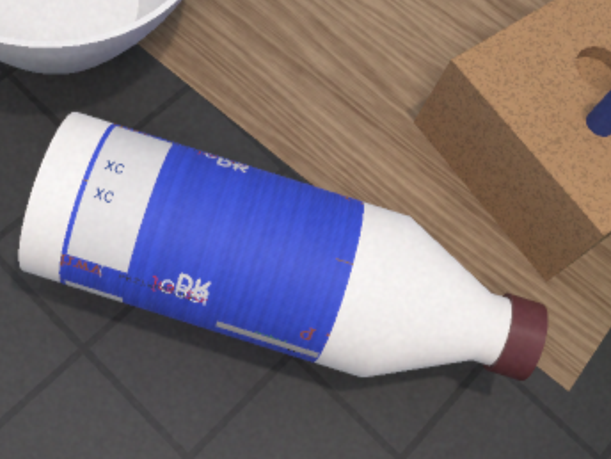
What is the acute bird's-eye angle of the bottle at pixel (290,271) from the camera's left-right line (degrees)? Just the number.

14

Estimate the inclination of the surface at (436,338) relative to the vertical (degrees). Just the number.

38

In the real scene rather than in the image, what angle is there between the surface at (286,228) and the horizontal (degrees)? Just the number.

0

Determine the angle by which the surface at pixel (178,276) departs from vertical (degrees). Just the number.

39

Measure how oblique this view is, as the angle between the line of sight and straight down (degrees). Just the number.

25

